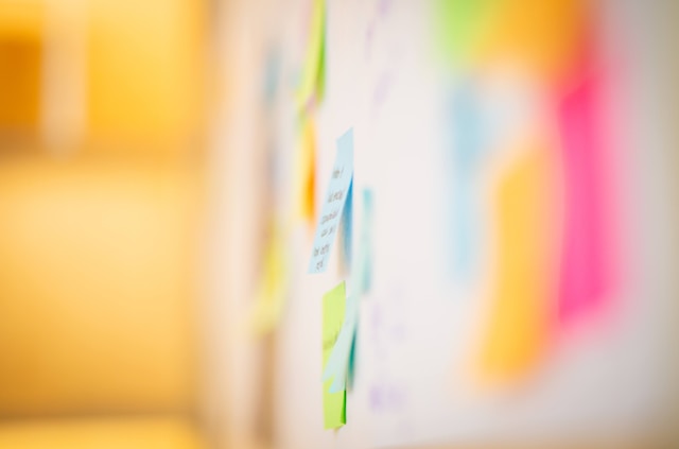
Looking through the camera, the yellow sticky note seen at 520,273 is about 427 mm away.
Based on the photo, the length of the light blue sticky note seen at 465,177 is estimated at 73 mm.
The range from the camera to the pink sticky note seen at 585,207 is 400 mm.
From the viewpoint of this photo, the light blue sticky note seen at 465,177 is 471 mm away.
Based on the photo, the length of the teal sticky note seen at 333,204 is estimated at 75 mm.
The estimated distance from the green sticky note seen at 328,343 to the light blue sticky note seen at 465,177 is 207 mm.
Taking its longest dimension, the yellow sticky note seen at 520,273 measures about 80 mm.
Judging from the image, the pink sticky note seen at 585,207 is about 76 mm long.
